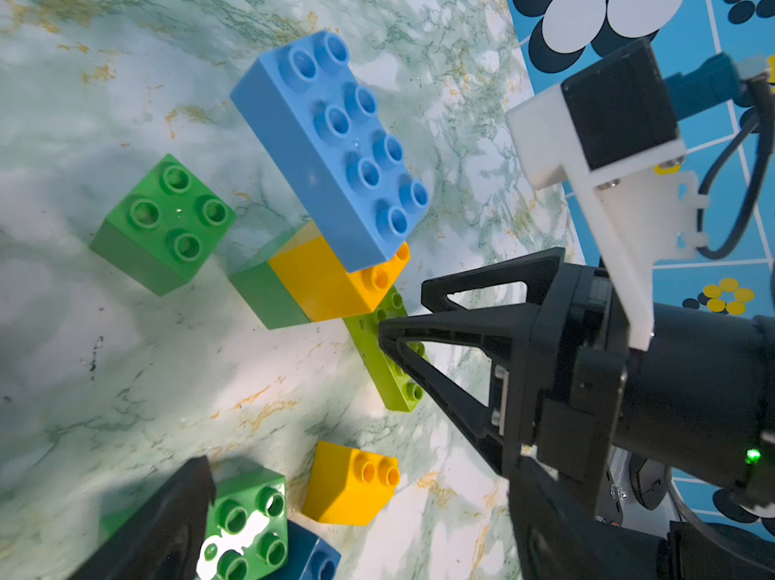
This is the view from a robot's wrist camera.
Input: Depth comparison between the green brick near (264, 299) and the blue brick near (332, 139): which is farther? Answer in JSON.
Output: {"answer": "green brick"}
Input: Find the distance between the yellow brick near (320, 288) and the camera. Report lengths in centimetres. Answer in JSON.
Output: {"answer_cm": 14.1}
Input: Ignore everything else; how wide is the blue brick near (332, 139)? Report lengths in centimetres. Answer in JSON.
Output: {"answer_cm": 3.6}
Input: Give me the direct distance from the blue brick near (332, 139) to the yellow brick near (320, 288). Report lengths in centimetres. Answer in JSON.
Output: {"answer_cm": 5.5}
